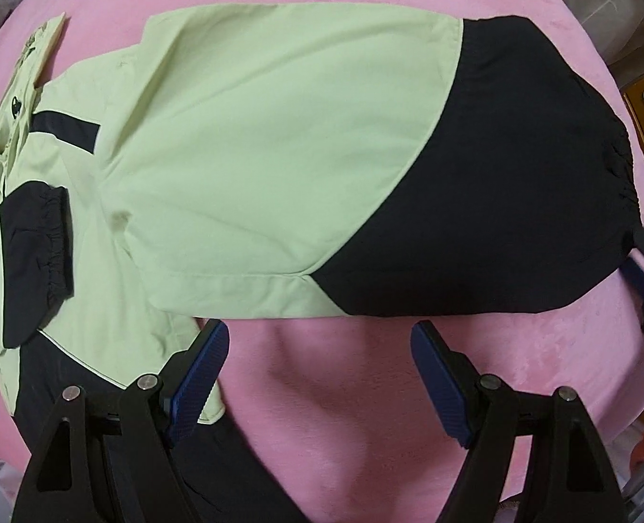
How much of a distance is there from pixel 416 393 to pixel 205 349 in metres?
0.14

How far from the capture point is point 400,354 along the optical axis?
6.52 inches

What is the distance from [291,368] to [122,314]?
0.15 metres

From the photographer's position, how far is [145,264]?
18.1 centimetres

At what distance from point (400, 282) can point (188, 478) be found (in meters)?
0.24

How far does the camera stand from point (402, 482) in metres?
0.17

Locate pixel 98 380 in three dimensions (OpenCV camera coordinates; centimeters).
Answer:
(-21.3, 11.6, 20.1)

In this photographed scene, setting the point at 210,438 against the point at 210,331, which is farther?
the point at 210,438

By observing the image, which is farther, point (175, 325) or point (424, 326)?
point (175, 325)

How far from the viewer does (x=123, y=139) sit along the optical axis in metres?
0.18

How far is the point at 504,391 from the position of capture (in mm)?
66

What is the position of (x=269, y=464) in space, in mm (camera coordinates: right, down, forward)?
(-39, 151, 176)

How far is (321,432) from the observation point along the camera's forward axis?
172 millimetres

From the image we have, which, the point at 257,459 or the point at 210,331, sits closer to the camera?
the point at 210,331

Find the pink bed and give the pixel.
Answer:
[375,407]

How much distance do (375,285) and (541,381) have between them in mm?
136

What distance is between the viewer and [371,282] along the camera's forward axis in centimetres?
16.0

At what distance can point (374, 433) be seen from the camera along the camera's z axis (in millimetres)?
168

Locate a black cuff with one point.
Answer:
(532,207)
